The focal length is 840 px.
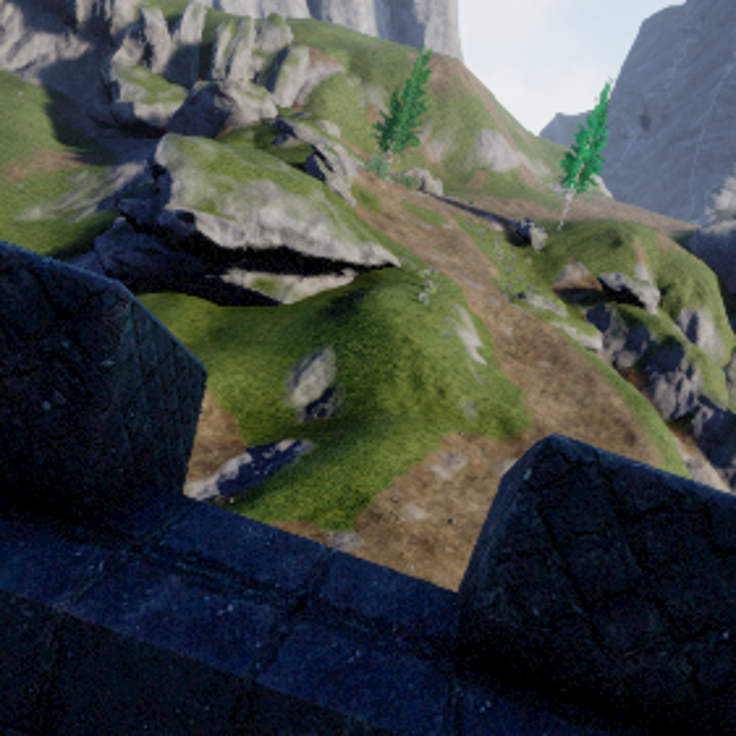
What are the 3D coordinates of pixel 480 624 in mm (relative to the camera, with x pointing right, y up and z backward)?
(450, -1023, -3183)

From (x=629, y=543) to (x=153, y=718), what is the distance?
72.9 inches

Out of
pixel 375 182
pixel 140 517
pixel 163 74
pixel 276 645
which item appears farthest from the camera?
pixel 163 74

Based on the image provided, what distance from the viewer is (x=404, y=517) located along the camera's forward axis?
2909 cm

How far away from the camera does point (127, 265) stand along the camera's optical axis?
4864cm

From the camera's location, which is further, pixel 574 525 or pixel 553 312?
pixel 553 312

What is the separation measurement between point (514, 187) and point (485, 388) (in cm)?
4784

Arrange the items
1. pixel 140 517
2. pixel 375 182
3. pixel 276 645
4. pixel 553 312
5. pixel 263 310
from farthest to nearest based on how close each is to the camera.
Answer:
1. pixel 375 182
2. pixel 553 312
3. pixel 263 310
4. pixel 140 517
5. pixel 276 645

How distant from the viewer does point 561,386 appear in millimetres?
43370

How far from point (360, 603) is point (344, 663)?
52 cm

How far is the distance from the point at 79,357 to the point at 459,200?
7177cm

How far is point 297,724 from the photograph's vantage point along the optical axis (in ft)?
8.83

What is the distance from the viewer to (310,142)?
64108 mm

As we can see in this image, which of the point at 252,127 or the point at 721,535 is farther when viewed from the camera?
the point at 252,127

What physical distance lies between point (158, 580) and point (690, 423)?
5100 cm

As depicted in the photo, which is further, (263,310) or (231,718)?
(263,310)

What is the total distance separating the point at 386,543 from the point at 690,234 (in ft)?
194

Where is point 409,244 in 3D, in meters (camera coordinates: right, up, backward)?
(2.68, 7.06, -54.98)

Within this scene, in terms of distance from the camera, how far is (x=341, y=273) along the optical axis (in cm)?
4844

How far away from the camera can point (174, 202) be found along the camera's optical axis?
145 feet

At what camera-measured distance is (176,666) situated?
2.74 metres

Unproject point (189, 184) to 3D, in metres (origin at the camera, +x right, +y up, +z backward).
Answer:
(-8.79, 8.54, -44.79)

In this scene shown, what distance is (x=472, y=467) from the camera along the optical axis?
3405 centimetres
